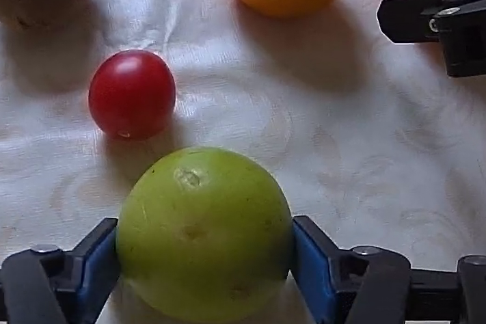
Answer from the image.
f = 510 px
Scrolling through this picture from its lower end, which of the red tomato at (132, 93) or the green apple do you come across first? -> the green apple
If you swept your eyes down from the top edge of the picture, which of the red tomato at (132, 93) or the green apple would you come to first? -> the red tomato
